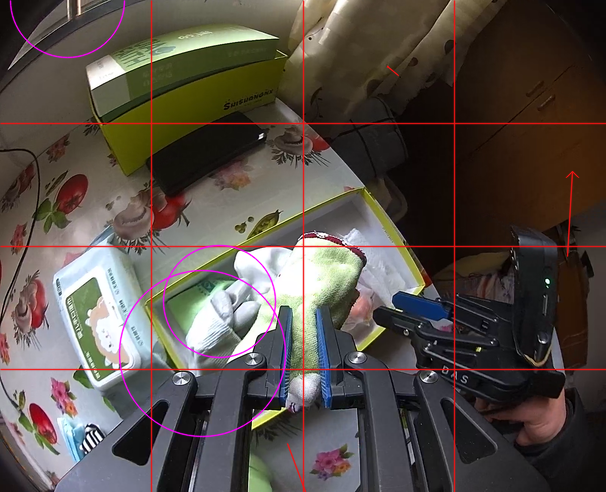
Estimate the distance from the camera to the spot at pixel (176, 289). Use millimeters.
203 mm
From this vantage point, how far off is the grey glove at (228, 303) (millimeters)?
182 mm
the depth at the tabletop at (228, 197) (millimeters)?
269 mm
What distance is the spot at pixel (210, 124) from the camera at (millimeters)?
284 mm
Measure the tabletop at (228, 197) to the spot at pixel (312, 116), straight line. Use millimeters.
280 mm
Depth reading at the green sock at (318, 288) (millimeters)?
134 mm
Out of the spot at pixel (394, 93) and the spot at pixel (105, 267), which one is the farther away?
the spot at pixel (394, 93)
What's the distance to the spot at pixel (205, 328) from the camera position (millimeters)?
164 mm
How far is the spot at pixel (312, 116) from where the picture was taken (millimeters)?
415 mm
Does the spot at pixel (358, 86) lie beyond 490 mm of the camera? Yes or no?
no
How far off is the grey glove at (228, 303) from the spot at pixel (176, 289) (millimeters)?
65 mm
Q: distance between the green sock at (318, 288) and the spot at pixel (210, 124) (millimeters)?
295 mm
